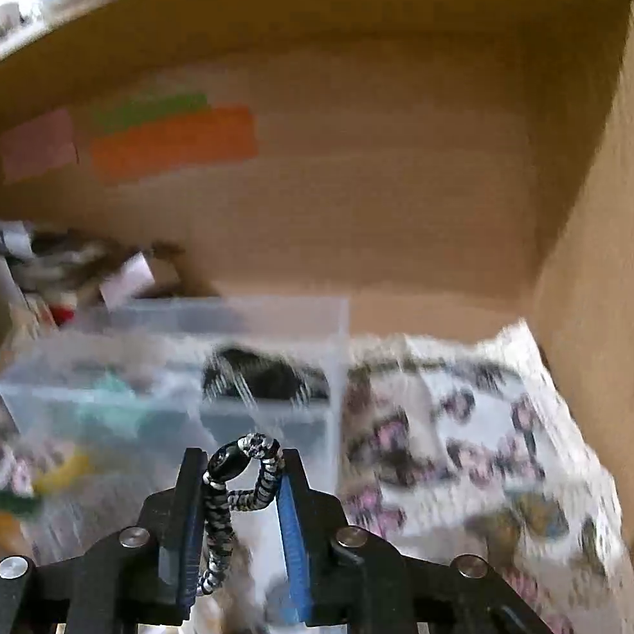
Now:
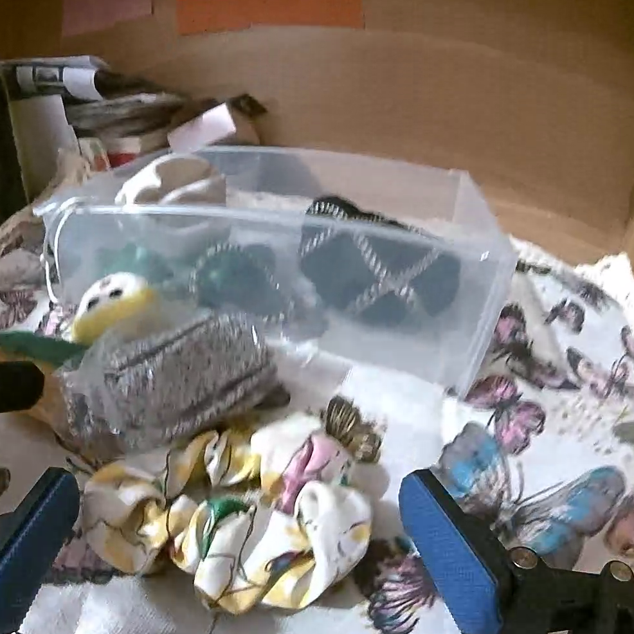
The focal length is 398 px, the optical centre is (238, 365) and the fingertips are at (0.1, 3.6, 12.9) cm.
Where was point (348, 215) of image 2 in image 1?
[236, 368]
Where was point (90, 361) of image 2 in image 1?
[41, 518]
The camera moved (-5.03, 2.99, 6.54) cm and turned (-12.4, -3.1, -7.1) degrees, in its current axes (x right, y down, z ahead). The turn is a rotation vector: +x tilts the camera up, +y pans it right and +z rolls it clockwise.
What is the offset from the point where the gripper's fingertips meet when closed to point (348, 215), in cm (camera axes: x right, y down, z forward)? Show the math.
Match in image 1: (236, 368)
Lens distortion: too large to triangulate
Depth by eye ≈ 22.7 cm
Right of the camera ≈ 6.8 cm
Down from the camera ≈ -9.3 cm
Offset = (right, down, depth) − fingertips = (6.8, -9.3, 22.7) − (0.1, 3.6, 12.9) = (6.7, -12.9, 9.8) cm
Would closing now pinch that exact spot? no
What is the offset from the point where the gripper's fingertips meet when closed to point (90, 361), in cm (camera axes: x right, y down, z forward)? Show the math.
Match in image 1: (41, 518)
Lens distortion: too large to triangulate
Depth by eye ≈ 13.4 cm
Right of the camera ≈ -5.2 cm
Down from the camera ≈ -0.1 cm
Offset = (right, down, depth) − fingertips = (-5.2, -0.1, 13.4) − (0.1, 3.6, 12.9) = (-5.3, -3.7, 0.5) cm
Would closing now pinch that exact spot? no
